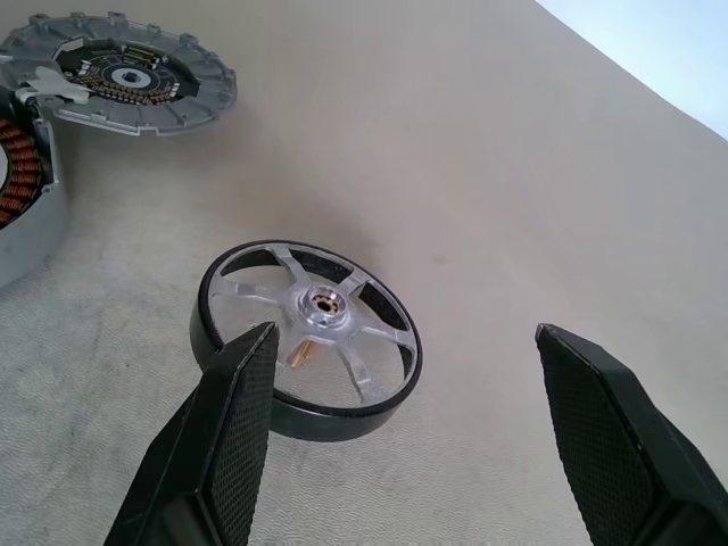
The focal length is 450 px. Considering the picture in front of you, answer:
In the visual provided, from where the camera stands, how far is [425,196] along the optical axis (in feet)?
0.83

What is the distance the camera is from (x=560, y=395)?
93mm

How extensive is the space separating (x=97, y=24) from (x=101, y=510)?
209 millimetres

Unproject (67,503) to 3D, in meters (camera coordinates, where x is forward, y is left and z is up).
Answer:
(0.127, 0.084, -0.066)

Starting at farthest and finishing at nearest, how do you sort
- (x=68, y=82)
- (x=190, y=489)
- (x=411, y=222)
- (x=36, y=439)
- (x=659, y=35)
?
1. (x=659, y=35)
2. (x=411, y=222)
3. (x=68, y=82)
4. (x=36, y=439)
5. (x=190, y=489)

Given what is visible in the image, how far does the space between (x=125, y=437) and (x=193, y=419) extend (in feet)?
0.29

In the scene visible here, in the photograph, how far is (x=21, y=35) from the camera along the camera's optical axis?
185 mm

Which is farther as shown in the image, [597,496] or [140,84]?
[140,84]

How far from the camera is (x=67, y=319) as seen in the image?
0.16 metres

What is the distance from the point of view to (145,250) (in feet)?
0.59

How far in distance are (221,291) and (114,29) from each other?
0.511 ft

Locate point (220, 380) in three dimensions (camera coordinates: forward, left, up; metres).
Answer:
(0.079, 0.025, -0.019)

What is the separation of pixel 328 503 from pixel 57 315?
0.11 meters

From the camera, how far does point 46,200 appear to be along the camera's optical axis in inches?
5.77

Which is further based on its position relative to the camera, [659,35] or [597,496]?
[659,35]

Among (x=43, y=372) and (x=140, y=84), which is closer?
(x=43, y=372)

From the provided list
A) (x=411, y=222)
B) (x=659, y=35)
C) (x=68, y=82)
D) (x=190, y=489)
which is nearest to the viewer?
(x=190, y=489)

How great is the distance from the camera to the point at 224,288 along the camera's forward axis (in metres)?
0.15

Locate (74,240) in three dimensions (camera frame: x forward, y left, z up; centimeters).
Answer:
(17.2, 11.1, 1.2)

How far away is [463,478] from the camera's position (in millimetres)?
170

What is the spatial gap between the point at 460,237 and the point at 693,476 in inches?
7.37

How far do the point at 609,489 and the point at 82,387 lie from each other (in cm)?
15.0

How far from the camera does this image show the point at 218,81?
214 mm
